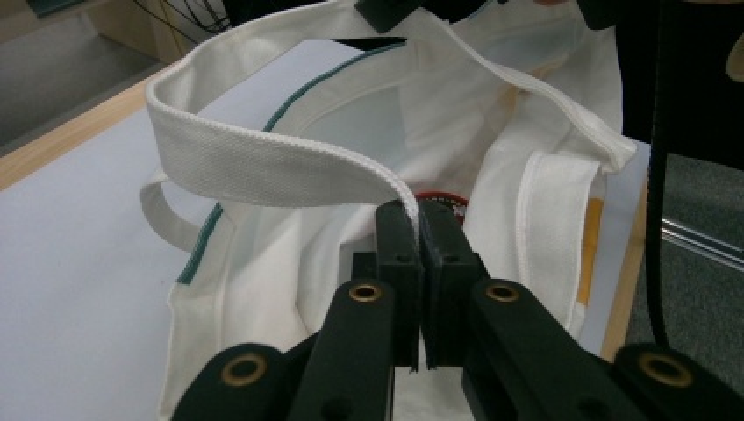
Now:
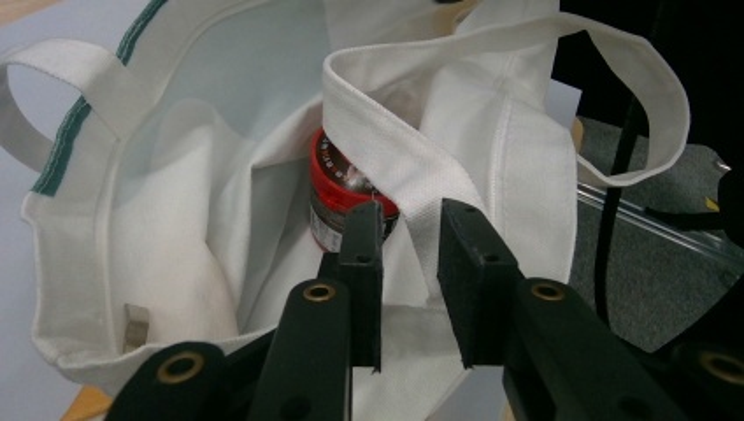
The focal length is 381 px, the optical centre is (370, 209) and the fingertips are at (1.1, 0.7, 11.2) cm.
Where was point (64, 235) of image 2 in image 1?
[192, 315]
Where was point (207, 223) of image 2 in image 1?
[297, 291]
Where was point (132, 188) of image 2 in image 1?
[243, 267]
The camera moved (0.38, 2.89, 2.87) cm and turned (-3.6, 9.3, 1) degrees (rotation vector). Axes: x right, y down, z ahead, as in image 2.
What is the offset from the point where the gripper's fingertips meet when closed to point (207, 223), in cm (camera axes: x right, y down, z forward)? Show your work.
Same point in image 1: (297, 291)
Lens distortion: small
Corrected for the turn = (297, 291) rotated by (3.6, -9.3, -1) degrees = (233, 271)
Shift in y = 271 - 223 = 48 px
Pixels from centre = 271 - 209 = 62 px
Depth = (focal length × move down - pixels from centre × move ahead) / shift = (381 × 2.89 - 62 × 2.87) / 48 = (1101.09 - 177.94) / 48 = 923.15 / 48 = 19.2 cm
Right of the camera = (x - centre x) × depth / focal length = (207 - 370) × 19.2 / 381 = -8.2 cm
Down from the camera = (y - centre y) × depth / focal length = (223 - 209) × 19.2 / 381 = 0.7 cm
Offset = (right, down, depth) - fingertips = (-8.2, 0.7, 19.2) - (1.1, 0.7, 11.2) = (-9.3, 0.0, 8.0) cm
Between the fingers? no
